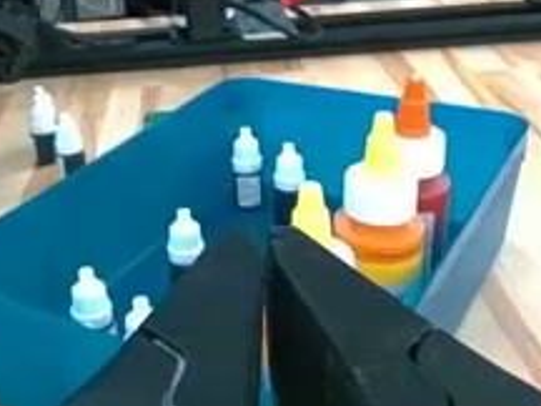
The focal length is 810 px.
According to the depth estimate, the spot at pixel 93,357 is 29.1 cm from the camera.
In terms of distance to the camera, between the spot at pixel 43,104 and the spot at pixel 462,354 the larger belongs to the spot at pixel 43,104.
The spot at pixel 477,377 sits 7.1 cm from the camera.
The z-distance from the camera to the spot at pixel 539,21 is 77.2 cm.
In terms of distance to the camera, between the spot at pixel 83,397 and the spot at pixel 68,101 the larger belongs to the spot at pixel 68,101.
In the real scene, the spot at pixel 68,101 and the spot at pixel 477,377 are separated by 64.0 cm, point to point.
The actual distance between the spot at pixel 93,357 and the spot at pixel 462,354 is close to 23.4 cm.
